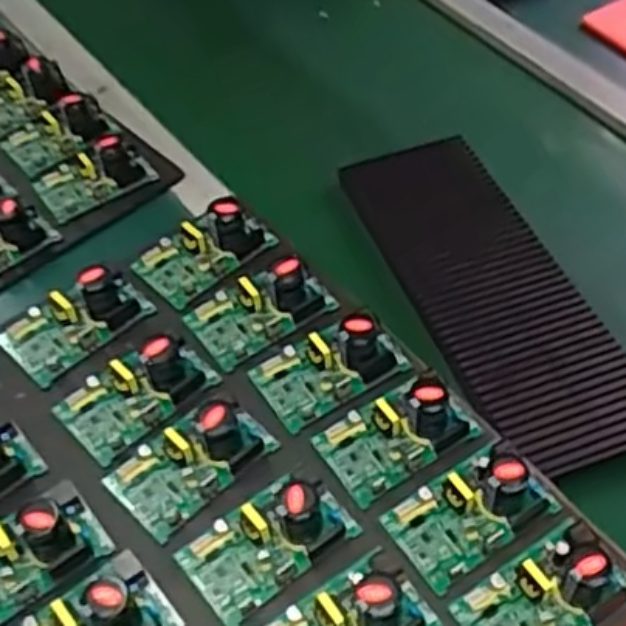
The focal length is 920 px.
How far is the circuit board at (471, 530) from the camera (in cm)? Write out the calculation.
Edge pixels: (408, 557), (531, 467)
Real size ≈ 10.5 cm
Size in the image = sqrt((531 - 408)^2 + (557 - 467)^2) = 152 px
Distance = focal length * real size / size in the image = 920 * 10.5 / 152 = 63.6 cm
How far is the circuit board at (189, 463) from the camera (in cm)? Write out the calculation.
Edge pixels: (132, 516), (251, 415)
Real size ≈ 11.1 cm
Size in the image = sqrt((251 - 132)^2 + (516 - 415)^2) = 156 px
Distance = focal length * real size / size in the image = 920 * 11.1 / 156 = 65.5 cm
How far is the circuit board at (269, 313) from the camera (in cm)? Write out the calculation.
Edge pixels: (201, 344), (316, 277)
Real size ≈ 10.8 cm
Size in the image = sqrt((316 - 201)^2 + (344 - 277)^2) = 133 px
Distance = focal length * real size / size in the image = 920 * 10.8 / 133 = 74.7 cm
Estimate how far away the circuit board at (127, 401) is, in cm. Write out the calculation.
Edge pixels: (75, 439), (191, 349)
Real size ≈ 11.1 cm
Size in the image = sqrt((191 - 75)^2 + (439 - 349)^2) = 147 px
Distance = focal length * real size / size in the image = 920 * 11.1 / 147 = 69.5 cm
